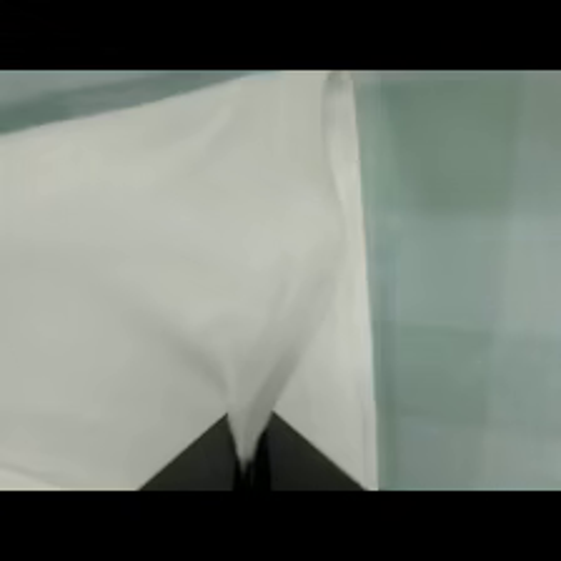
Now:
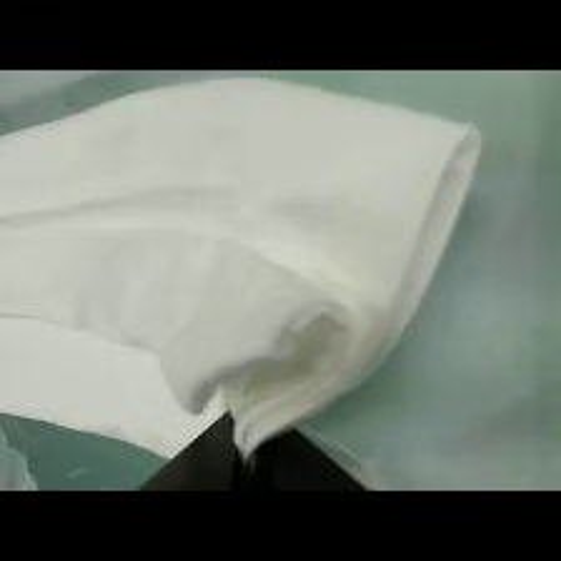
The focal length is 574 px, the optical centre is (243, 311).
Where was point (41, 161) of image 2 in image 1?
out of view
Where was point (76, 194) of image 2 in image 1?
out of view
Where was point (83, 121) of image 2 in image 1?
out of view
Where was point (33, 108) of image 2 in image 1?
out of view
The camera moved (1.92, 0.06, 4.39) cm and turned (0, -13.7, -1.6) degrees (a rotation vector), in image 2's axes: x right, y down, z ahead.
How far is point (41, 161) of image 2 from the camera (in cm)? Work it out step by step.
Same point in image 1: out of view, so can't triangulate
Depth by eye ≈ 24.7 cm
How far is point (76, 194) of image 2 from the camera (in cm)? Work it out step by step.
Same point in image 1: out of view, so can't triangulate
Depth by eye ≈ 24.0 cm
